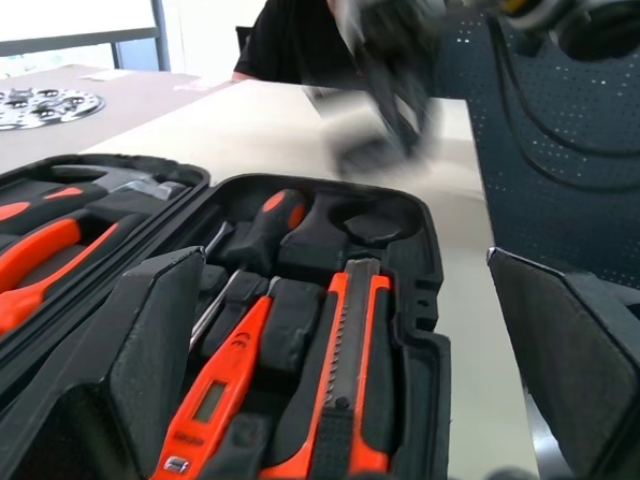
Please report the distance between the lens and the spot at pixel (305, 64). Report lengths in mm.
I'd say 962 millimetres.

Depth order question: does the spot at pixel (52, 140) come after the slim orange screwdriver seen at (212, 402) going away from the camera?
Yes.

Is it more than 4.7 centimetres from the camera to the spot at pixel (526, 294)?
Yes.

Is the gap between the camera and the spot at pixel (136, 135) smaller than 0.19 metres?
No.

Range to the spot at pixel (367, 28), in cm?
23.7 centimetres, roughly.

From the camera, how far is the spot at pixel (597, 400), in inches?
About 2.6 inches.

